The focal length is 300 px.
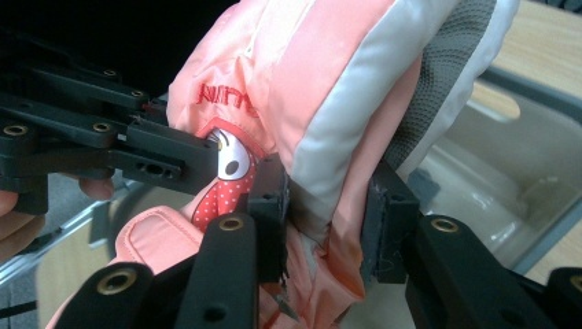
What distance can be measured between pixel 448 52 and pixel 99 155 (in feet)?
0.483

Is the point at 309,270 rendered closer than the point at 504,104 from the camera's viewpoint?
Yes

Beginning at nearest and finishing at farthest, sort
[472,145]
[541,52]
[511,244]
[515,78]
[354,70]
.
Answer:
[354,70]
[515,78]
[511,244]
[472,145]
[541,52]

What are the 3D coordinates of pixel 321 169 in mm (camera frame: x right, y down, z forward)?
(8, 1, 79)

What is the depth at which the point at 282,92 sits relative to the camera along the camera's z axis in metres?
0.081

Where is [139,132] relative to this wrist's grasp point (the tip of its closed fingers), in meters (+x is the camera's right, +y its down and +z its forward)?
(-0.073, -0.020, 0.014)

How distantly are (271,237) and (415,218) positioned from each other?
3.6cm

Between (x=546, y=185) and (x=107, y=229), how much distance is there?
1.276ft

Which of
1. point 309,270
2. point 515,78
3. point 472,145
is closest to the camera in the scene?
point 309,270

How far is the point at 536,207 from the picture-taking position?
212 millimetres

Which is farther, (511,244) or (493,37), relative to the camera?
(511,244)

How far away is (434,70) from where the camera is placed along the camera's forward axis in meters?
0.118

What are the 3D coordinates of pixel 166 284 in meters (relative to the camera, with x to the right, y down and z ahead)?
(-0.024, 0.023, 0.058)

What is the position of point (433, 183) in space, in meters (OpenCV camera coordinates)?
(0.118, 0.016, 0.247)

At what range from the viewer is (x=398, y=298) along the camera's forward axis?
213 millimetres

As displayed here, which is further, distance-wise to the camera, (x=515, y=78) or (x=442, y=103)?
(x=515, y=78)

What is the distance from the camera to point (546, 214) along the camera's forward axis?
180 millimetres

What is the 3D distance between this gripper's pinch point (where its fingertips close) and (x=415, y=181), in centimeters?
16.9

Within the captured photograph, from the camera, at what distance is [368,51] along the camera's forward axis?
0.065 m

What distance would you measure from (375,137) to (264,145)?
0.038 metres

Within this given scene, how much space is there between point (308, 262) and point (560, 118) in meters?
0.177

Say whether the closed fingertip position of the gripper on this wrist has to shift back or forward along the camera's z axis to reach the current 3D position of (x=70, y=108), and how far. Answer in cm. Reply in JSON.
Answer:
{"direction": "forward", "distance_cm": 2.7}

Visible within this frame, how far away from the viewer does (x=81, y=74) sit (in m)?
0.143

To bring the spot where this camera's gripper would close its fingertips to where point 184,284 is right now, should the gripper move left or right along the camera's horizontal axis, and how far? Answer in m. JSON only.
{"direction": "left", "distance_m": 0.031}

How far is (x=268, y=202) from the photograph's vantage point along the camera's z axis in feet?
0.234

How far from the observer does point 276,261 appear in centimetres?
7.6
